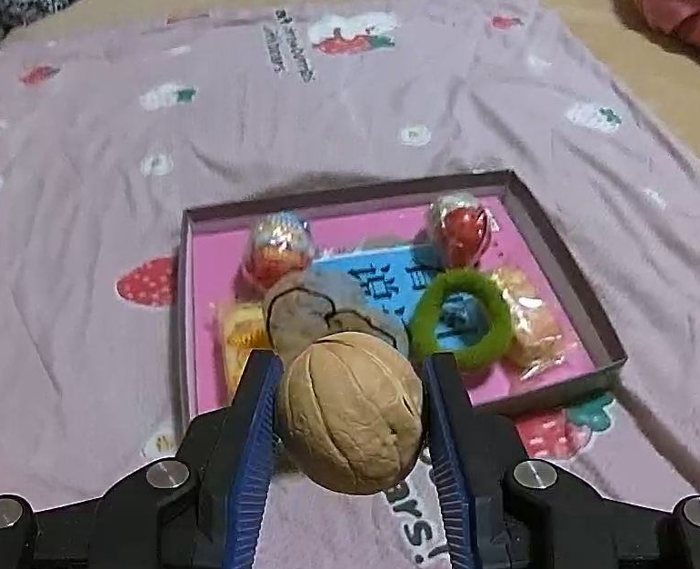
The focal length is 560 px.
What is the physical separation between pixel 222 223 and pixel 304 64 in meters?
0.323

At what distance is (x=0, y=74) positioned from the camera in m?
0.703

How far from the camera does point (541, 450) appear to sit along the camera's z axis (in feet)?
1.158

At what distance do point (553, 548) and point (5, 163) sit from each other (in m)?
0.665

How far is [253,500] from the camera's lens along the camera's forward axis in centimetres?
9.0

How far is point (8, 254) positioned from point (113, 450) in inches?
9.52

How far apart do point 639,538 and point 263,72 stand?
2.323 ft

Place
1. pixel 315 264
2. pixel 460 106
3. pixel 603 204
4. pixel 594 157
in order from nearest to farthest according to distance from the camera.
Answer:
1. pixel 315 264
2. pixel 603 204
3. pixel 594 157
4. pixel 460 106

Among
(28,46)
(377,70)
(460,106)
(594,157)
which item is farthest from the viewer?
(28,46)

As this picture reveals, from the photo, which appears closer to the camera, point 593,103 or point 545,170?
point 545,170

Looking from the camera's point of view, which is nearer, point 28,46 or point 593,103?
point 593,103

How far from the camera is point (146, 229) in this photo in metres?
0.492

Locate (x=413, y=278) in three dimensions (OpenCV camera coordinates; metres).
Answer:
(0.052, -0.005, 0.461)

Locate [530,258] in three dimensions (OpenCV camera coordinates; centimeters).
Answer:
(15.7, -2.1, 47.2)

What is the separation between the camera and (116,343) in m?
0.409

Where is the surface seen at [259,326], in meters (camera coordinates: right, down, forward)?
(-0.063, 0.030, 0.392)

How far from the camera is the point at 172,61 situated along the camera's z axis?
0.711 meters

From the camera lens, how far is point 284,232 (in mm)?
428

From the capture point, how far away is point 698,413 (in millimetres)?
352

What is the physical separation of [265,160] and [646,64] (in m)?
0.641

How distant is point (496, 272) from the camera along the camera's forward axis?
42.3cm

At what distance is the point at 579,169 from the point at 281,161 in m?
0.314
